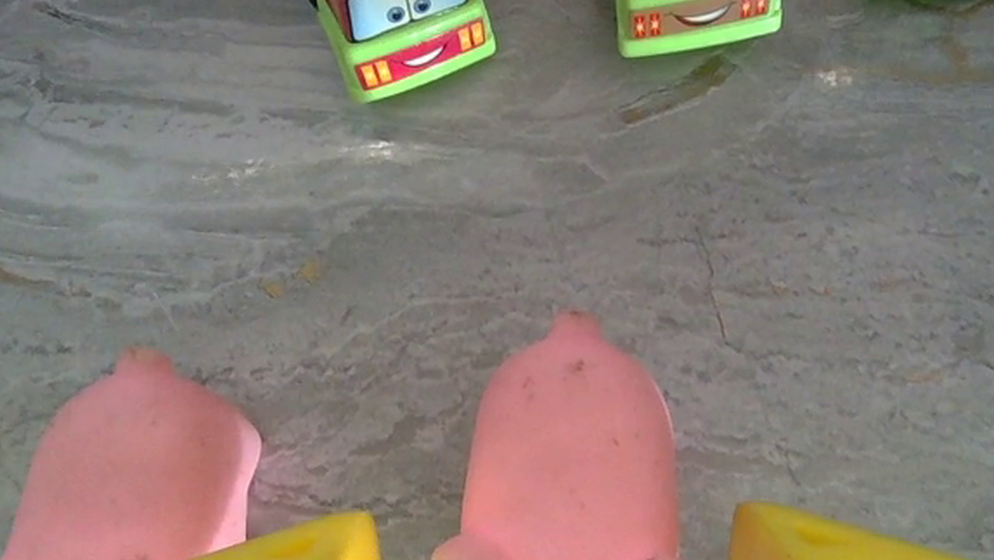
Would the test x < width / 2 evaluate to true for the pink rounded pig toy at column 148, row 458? yes
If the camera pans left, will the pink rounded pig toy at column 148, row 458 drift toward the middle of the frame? yes
